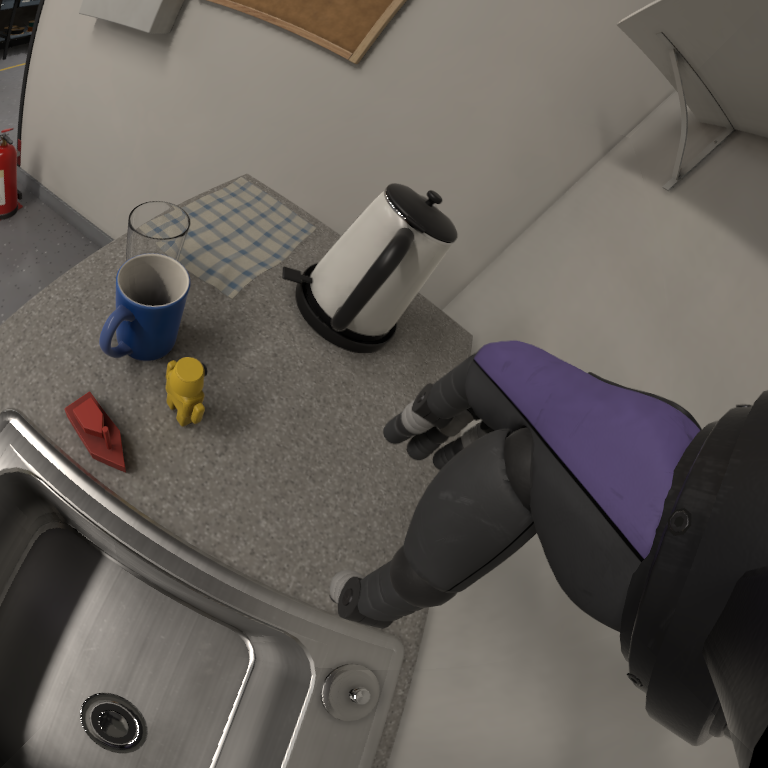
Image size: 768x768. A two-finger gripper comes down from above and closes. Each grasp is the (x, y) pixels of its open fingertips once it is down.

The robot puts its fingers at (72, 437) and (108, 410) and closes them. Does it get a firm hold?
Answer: Yes

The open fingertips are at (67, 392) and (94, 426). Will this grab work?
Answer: No

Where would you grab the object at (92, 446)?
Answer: [[92, 462], [96, 391]]

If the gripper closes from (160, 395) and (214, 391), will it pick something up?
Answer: Yes

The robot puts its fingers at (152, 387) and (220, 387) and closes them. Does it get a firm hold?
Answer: Yes

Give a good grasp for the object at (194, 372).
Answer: [[158, 386], [217, 401]]

